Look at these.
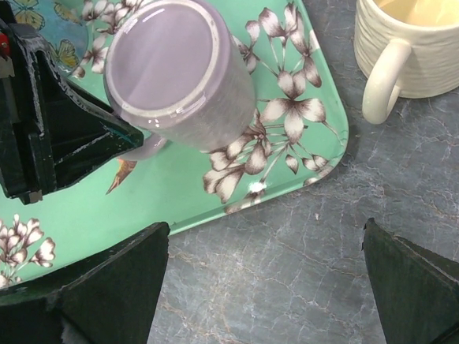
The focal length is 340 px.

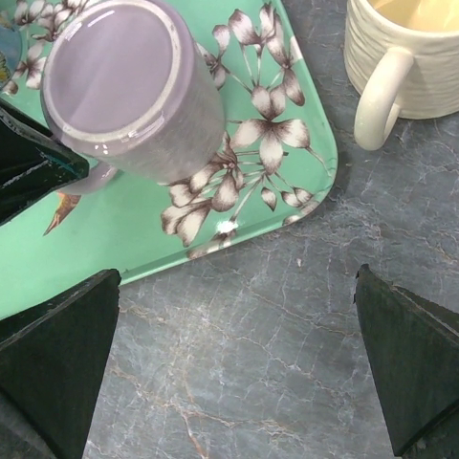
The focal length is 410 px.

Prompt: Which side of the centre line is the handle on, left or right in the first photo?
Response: Right.

